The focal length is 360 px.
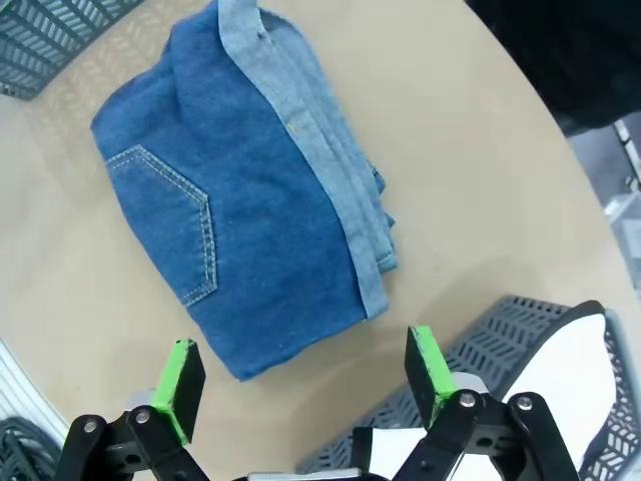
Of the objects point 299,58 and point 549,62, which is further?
point 549,62

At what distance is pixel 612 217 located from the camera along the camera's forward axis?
1.169 m

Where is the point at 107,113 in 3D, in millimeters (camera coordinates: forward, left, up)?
(232, 163, 103)

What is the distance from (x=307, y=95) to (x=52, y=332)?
12.52 inches

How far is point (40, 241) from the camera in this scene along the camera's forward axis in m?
0.272

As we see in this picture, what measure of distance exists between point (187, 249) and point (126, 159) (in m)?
0.081

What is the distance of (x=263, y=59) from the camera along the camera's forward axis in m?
0.233

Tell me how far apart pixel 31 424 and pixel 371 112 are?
0.496 meters

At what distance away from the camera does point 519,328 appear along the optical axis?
255 mm

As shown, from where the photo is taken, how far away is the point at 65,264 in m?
0.277

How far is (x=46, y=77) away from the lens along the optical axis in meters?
0.250

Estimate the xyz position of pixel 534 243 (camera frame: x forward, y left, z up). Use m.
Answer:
(0.315, -0.209, 0.005)

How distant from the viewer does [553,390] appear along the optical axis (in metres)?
0.169

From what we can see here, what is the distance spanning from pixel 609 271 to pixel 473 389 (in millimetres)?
367

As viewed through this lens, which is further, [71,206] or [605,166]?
[605,166]

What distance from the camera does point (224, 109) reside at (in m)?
0.239

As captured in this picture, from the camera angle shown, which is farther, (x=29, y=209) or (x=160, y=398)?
(x=29, y=209)
